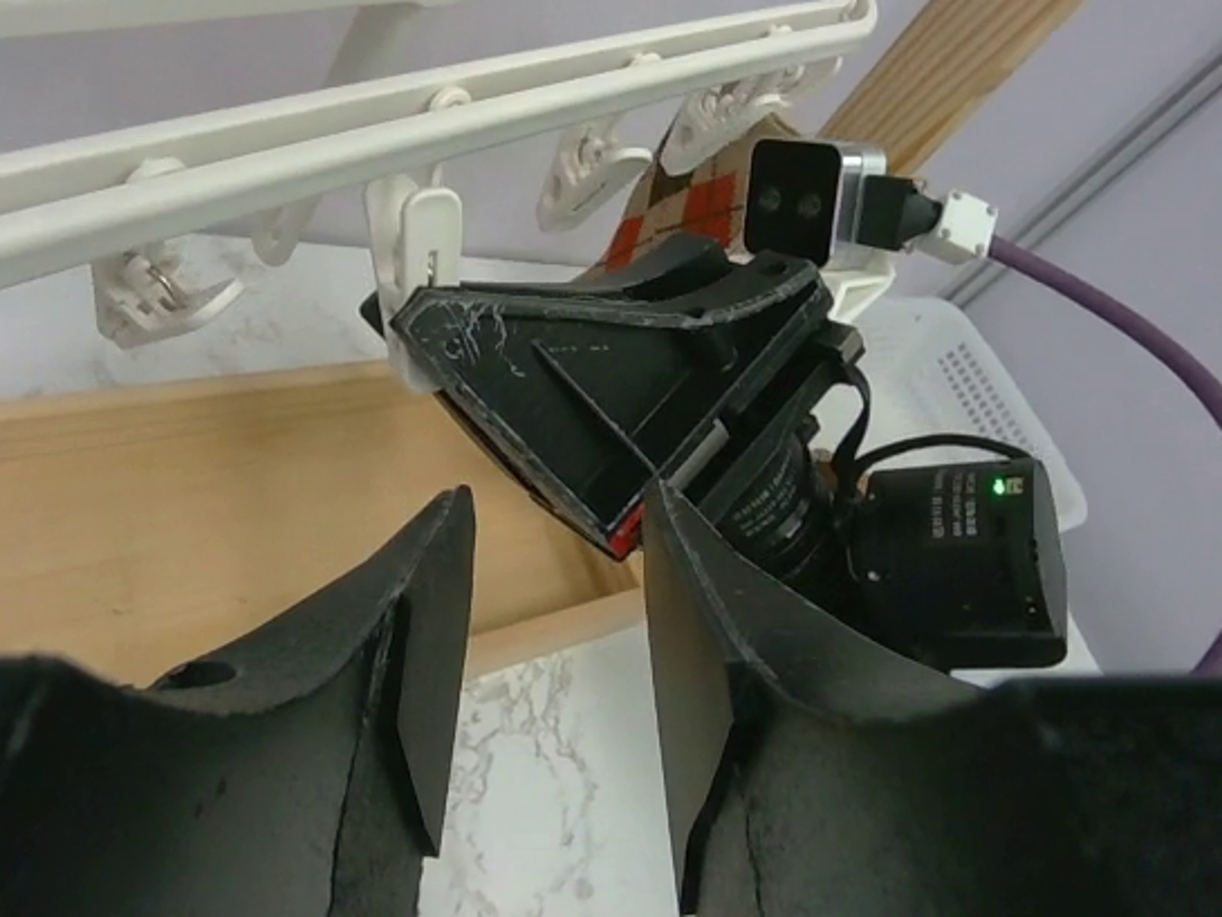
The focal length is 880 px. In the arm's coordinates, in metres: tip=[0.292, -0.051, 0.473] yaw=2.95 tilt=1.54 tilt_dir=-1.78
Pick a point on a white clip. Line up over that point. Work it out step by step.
White clip: pixel (590, 167)
Spot straight below the gripper: (257, 891)
Offset right in the image ≈ 0.022 m
Offset up in the image ≈ 0.133 m
Image right, in the arm's axes = (cos(yaw), sin(yaw)) = (cos(2.95), sin(2.95)) = (-0.982, 0.190)
Image up, in the arm's axes = (-sin(yaw), cos(yaw)) = (-0.190, -0.982)
Move = offset right * image right + offset up * image up = 0.022 * (-0.982, 0.190) + 0.133 * (-0.190, -0.982) = (-0.047, -0.126) m
Goal = tip + move = (0.292, -0.051) + (-0.047, -0.126) = (0.245, -0.177) m
Length of the move = sqrt((-0.047)^2 + (-0.126)^2) = 0.134 m
Lined up already (within 0.02 m)? 0.134 >= 0.02, so no
